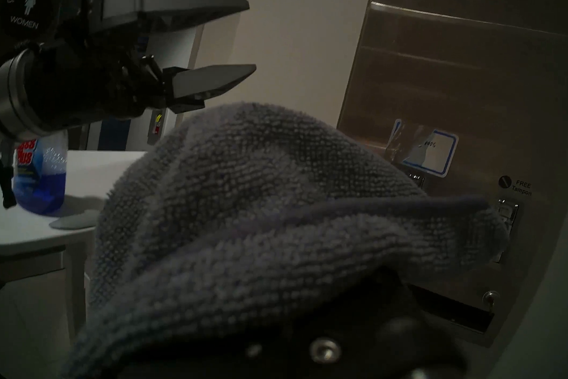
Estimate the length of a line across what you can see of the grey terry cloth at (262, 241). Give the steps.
Actual span ~ 5.9 cm
Opposite edges: (218, 107), (287, 318)
Apparent span = sqrt((287 - 218)**2 + (318 - 107)**2) = 222 px
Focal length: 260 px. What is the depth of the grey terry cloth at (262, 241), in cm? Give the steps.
Depth = focal length * actual span / apparent span = 260 * 5.9 / 222 = 6.9 cm
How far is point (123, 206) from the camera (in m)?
0.074
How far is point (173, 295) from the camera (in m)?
0.052
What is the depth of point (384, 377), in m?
0.042
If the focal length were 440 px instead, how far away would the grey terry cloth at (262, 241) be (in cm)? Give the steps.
Depth = focal length * actual span / apparent span = 440 * 5.9 / 222 = 11.7 cm
